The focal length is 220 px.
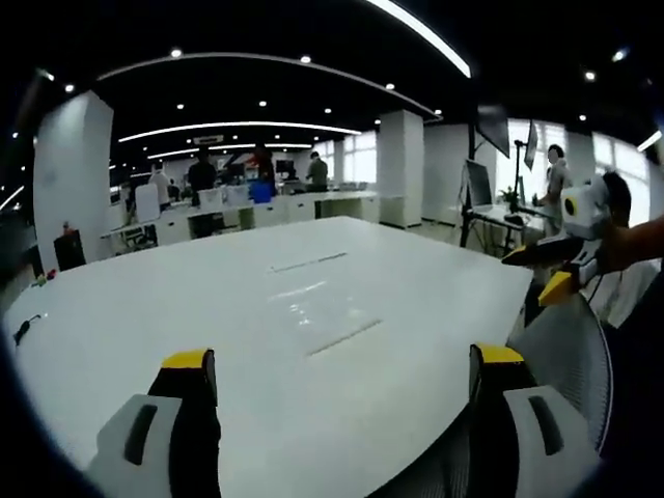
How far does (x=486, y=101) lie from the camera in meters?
0.65

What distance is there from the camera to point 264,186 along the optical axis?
2449 millimetres

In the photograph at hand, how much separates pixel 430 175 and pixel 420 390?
5.41 metres

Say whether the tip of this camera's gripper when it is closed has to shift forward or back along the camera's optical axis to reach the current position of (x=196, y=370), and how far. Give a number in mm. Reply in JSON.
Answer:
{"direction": "back", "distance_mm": 54}

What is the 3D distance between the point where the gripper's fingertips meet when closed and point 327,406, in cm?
18.2

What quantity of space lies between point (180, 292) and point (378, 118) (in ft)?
18.75

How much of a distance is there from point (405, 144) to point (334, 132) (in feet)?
9.23

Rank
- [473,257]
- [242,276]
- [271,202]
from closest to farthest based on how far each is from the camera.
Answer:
1. [242,276]
2. [473,257]
3. [271,202]

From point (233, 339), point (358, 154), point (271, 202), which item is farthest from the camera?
point (358, 154)

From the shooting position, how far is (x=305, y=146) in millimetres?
5982

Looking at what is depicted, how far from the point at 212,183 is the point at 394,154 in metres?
3.74

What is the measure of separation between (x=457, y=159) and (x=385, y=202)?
79.63 inches

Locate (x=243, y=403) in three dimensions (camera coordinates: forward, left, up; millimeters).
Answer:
(220, 127, -202)

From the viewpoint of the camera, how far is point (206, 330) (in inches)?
14.00

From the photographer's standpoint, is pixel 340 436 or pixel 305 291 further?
pixel 305 291

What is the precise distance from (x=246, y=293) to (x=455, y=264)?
667 mm

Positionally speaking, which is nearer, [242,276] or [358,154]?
[242,276]

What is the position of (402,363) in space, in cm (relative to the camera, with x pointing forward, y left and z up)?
(30.1, -9.8, -17.6)

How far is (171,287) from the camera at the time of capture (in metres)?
0.50

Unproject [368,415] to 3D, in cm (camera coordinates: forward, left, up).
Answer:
(21.5, -3.7, -20.4)

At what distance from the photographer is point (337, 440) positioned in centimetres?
18.1

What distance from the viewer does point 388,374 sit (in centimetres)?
28.3

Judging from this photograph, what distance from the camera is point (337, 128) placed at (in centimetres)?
561.7

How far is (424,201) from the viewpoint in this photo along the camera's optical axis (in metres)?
5.03

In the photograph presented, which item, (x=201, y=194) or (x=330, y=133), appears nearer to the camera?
(x=201, y=194)

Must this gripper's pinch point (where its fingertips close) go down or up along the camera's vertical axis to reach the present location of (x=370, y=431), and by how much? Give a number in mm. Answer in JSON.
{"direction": "down", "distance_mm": 161}

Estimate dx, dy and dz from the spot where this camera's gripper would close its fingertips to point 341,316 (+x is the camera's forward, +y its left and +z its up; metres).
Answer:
(0.305, -0.008, -0.082)
